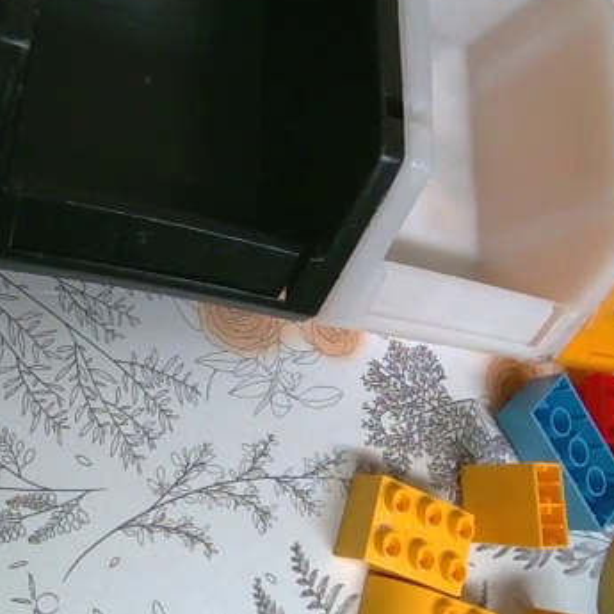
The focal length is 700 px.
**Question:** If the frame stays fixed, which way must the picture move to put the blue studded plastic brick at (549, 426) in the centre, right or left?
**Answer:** left

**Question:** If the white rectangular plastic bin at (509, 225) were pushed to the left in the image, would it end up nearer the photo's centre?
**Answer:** yes

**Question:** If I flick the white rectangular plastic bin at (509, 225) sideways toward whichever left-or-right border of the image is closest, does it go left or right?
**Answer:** right

